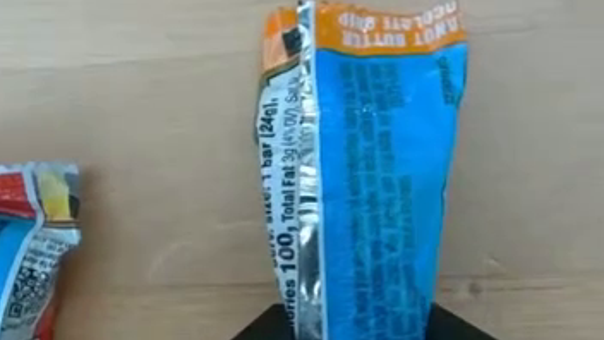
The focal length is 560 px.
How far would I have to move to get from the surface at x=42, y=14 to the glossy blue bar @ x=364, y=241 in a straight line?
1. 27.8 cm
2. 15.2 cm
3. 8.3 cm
3. 8.3 cm
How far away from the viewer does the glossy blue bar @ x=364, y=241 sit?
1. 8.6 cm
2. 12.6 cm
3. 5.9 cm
1. 8.6 cm
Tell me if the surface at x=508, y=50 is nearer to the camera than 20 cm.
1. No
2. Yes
2. Yes
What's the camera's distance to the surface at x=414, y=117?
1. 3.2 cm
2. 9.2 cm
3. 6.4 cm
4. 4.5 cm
2. 9.2 cm
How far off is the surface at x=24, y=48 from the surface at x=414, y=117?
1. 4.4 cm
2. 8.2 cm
2. 8.2 cm
